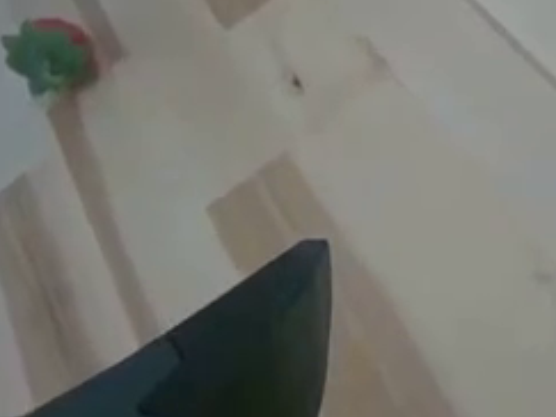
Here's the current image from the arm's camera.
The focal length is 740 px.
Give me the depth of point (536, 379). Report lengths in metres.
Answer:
Approx. 0.220 m.
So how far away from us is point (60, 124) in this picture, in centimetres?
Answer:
Approx. 35.6 cm.
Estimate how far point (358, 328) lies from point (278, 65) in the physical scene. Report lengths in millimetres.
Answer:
Approx. 121 mm.
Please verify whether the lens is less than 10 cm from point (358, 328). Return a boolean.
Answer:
False
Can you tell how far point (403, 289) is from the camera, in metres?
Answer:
Approx. 0.251 m.
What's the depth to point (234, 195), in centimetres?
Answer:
Approx. 29.7 cm.
